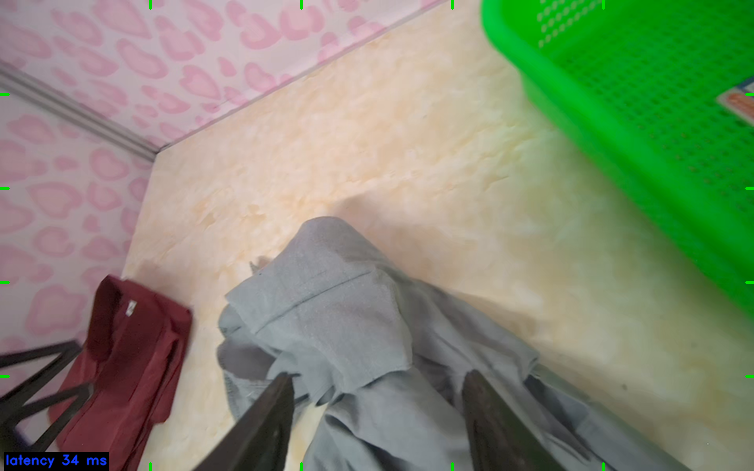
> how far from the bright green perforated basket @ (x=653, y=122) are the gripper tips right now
11.8 in
